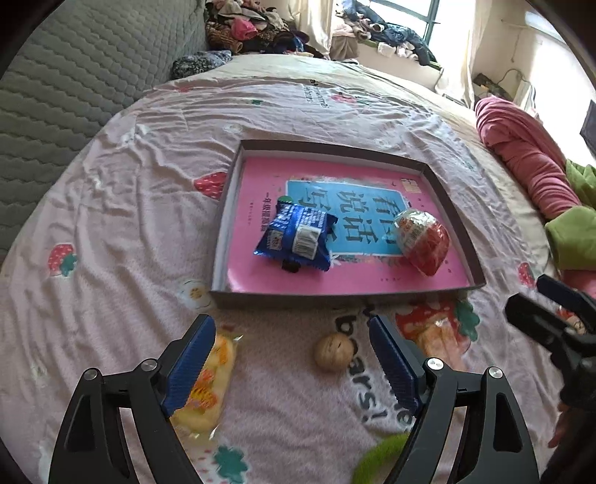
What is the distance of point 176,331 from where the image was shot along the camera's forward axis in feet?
0.581

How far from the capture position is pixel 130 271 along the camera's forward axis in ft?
0.650

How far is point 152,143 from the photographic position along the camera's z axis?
325 mm

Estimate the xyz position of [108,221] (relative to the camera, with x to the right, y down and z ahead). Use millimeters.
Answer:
(-247, -44, 230)

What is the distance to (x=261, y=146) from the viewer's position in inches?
11.97

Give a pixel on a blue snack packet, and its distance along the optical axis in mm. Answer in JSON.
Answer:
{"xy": [298, 238], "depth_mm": 213}

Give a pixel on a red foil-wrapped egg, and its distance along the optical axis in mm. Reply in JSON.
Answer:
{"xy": [423, 238], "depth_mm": 209}

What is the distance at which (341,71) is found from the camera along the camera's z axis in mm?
833

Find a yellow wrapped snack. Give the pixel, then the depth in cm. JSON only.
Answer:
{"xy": [209, 387], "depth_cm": 13.7}

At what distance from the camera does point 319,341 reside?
186 millimetres

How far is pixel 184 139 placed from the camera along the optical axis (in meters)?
0.332

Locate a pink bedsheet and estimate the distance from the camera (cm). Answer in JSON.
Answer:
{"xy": [123, 209], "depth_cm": 24.3}

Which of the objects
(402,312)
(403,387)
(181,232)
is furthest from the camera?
(181,232)

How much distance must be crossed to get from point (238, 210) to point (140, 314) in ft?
0.509

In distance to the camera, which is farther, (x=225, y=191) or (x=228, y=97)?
(x=228, y=97)

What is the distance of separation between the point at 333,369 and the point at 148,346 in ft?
0.537

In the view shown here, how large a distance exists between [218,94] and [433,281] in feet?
1.966

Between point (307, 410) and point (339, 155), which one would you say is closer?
point (307, 410)

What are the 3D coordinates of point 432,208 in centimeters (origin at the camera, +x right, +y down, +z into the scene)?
(20.8, -7.1, 30.0)

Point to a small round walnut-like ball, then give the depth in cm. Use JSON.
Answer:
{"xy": [333, 352], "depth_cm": 17.3}

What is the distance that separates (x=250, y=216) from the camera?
25.5 centimetres

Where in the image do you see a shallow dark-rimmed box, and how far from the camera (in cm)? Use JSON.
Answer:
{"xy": [328, 147], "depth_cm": 31.1}

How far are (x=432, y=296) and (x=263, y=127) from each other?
36.2cm
